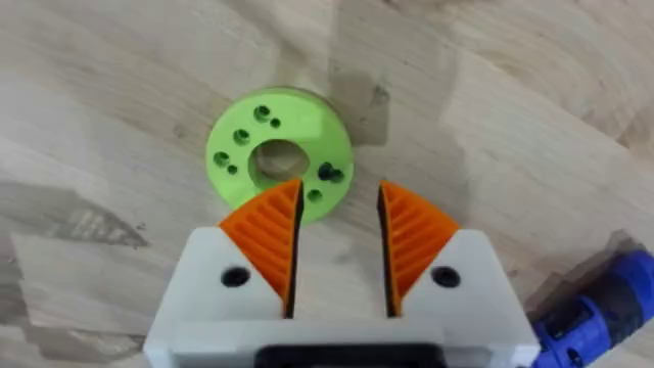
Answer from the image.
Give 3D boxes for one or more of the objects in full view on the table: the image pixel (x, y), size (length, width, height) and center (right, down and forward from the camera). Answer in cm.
- green plastic ring: [300, 118]; [8.5, 7.7, 2.2]; [-2.7, -2.0, 22.7] cm

